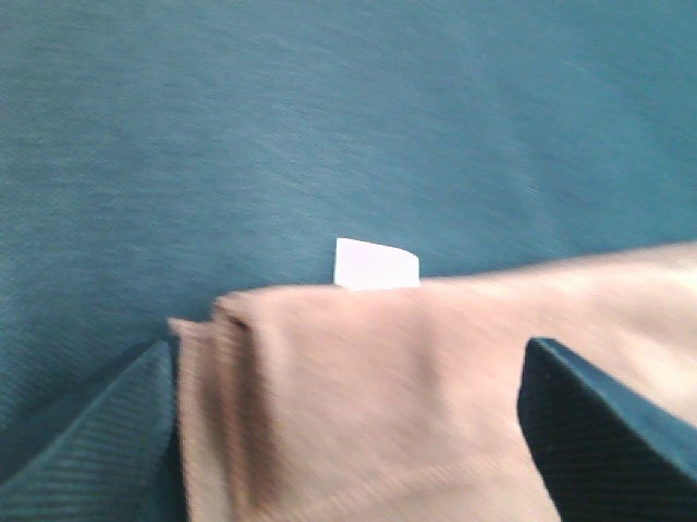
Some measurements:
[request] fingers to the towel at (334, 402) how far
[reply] 5.1 cm
